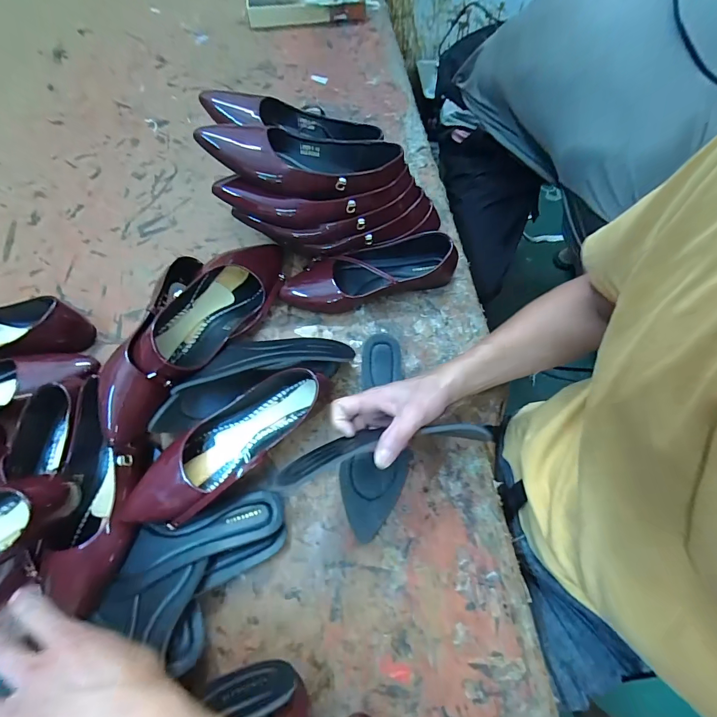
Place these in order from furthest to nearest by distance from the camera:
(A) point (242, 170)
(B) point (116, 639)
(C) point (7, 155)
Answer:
1. (C) point (7, 155)
2. (A) point (242, 170)
3. (B) point (116, 639)

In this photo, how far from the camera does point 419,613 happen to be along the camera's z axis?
1.336 feet

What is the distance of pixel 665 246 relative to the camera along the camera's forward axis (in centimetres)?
26.3

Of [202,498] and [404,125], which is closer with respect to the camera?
[202,498]

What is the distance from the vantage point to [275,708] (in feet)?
0.995

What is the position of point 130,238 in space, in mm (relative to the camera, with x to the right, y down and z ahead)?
(-380, -200, 607)

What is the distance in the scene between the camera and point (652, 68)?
0.521 metres

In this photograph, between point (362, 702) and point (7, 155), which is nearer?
point (362, 702)

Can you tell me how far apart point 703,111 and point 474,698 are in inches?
31.50

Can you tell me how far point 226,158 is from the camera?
43.3 cm

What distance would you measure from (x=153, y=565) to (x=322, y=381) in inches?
10.64

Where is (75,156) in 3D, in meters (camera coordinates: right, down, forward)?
(-0.538, -0.384, 0.692)

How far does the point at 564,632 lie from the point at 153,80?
1.232 meters

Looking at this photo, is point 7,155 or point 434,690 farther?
point 7,155

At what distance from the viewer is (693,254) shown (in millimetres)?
242

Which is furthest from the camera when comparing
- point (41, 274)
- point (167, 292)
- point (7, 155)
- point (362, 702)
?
point (7, 155)

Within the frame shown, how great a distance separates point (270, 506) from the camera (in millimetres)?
431

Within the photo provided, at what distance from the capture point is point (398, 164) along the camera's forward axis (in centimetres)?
48.2

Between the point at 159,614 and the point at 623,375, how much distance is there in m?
0.476

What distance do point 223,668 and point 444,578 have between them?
25.4cm

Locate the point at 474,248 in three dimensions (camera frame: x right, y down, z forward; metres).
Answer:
(0.255, -0.242, 0.799)

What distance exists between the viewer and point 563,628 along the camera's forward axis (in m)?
0.471

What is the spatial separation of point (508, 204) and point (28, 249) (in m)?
0.940
